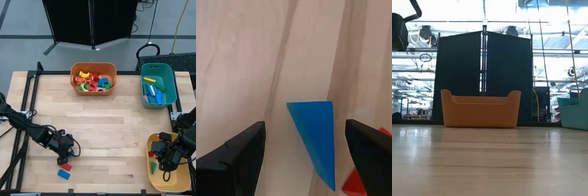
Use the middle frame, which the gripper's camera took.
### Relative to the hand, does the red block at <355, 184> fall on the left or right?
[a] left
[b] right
[b]

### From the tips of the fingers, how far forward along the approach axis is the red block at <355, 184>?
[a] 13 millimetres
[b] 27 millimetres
[a]

